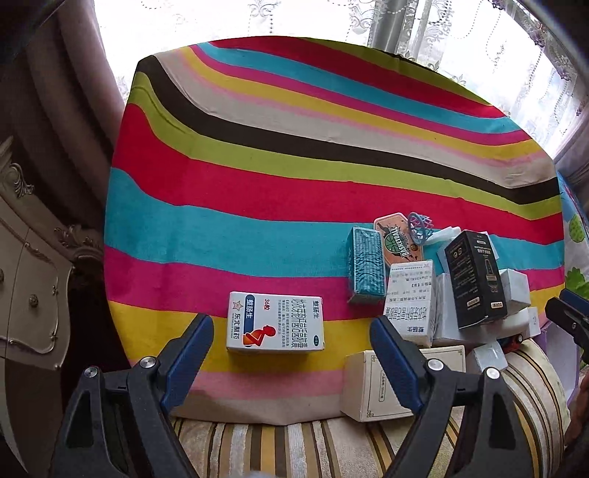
> Say whether point (256, 275) is located less than 12 inches from the camera that shot this.
Yes.
> How far away from the viewer does point (335, 200) sit?
10.3 inches from the camera.
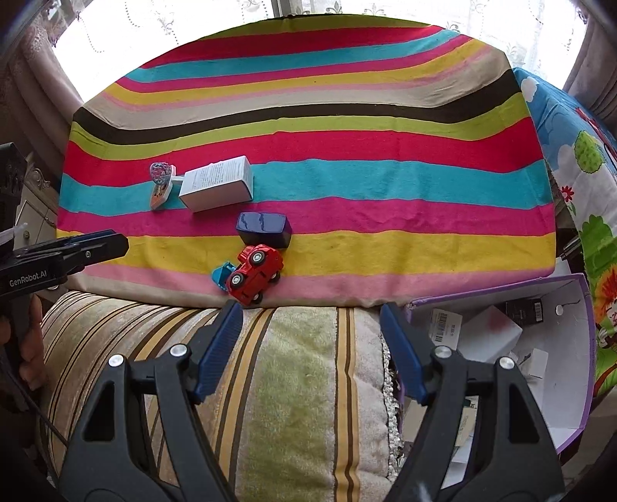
> Say whether point (468, 106) is located less than 20 inches from the camera that shot this.
Yes.
> How far away from the viewer does point (343, 200) sit?
10.0 inches from the camera.
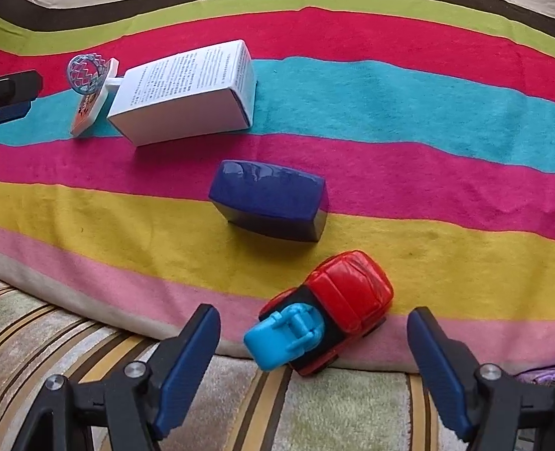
> Say whether point (160, 348) is located less than 7 inches from the camera that shot this.
Yes.
> How far away from the viewer does point (338, 294) sit?
4.4 inches from the camera.
